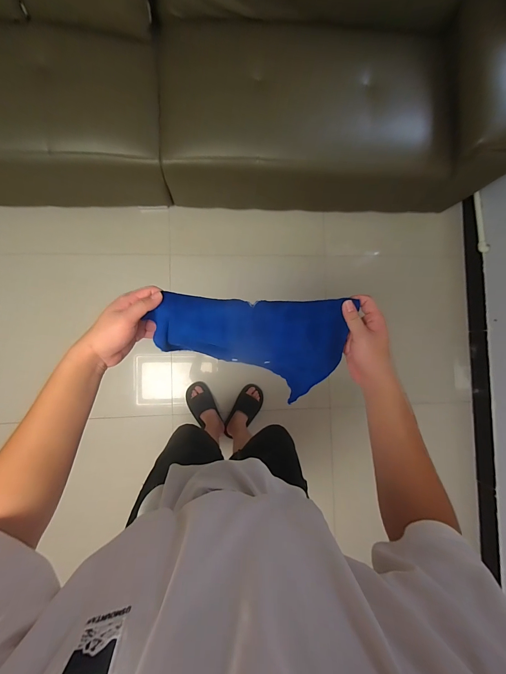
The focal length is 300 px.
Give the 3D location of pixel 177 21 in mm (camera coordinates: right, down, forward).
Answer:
(-278, -1161, 1093)

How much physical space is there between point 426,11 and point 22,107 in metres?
1.545

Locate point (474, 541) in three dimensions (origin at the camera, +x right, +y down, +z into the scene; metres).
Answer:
(1.145, 1.062, 1.539)

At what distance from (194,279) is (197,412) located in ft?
2.177

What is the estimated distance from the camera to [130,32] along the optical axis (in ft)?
3.429

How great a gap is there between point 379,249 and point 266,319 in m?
1.858

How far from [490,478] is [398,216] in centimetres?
155.4

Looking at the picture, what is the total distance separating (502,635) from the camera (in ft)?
0.829

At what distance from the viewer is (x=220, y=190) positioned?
1394 millimetres

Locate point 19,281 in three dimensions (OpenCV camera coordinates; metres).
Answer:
(-1.101, -0.262, 1.400)

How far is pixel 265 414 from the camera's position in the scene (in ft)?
4.889

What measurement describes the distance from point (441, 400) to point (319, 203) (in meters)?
1.335

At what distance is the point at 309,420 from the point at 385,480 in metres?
1.109

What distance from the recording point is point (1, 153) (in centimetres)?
124.5

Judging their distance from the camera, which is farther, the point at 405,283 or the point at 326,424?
the point at 405,283

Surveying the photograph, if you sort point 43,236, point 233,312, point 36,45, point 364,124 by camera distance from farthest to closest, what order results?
point 43,236, point 364,124, point 36,45, point 233,312

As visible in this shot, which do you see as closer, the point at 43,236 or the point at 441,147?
the point at 441,147

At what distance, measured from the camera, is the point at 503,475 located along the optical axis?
142.4cm

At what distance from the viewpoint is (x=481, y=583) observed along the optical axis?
309 mm

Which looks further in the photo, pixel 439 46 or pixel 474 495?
pixel 474 495

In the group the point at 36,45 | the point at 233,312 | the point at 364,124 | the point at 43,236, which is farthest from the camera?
the point at 43,236

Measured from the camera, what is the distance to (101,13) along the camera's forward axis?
1.009 metres

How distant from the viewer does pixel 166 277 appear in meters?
1.472
